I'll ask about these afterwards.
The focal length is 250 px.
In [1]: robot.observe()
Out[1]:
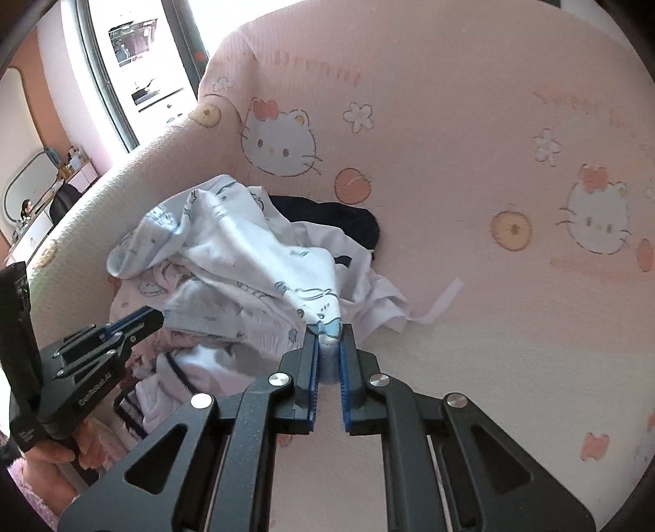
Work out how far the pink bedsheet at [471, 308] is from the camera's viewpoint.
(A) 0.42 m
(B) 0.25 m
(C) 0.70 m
B

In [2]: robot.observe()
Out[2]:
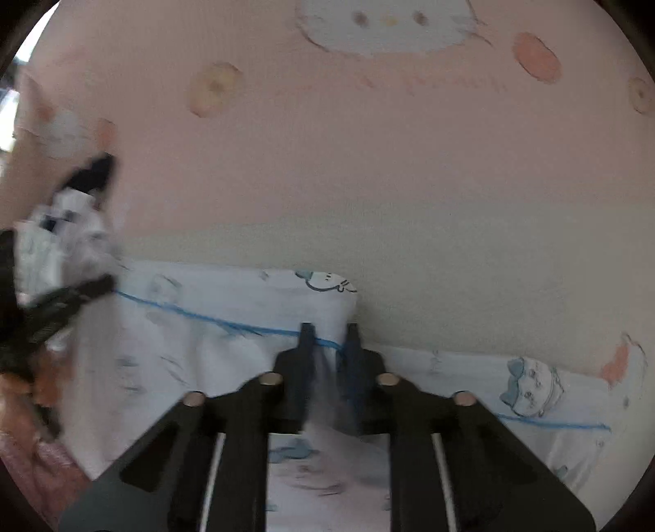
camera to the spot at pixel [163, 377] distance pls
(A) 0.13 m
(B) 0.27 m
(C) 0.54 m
A

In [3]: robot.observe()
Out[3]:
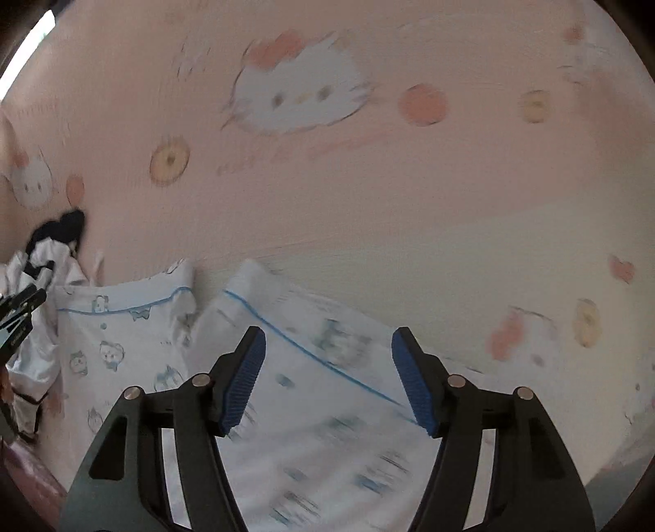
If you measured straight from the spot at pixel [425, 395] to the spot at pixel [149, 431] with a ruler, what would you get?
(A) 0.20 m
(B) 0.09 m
B

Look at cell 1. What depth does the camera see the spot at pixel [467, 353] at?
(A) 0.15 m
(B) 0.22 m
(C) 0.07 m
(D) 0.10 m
B

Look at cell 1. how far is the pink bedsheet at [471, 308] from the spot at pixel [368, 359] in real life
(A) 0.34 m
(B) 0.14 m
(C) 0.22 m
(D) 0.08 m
C

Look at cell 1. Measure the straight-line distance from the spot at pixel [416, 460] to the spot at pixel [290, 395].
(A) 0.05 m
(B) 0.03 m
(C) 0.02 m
A

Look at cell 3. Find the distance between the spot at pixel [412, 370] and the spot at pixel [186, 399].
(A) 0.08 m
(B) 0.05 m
A

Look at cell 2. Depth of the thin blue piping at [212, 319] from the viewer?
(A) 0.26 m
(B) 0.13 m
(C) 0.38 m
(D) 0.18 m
B

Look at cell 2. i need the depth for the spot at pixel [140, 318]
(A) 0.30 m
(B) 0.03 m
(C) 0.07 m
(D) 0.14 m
D

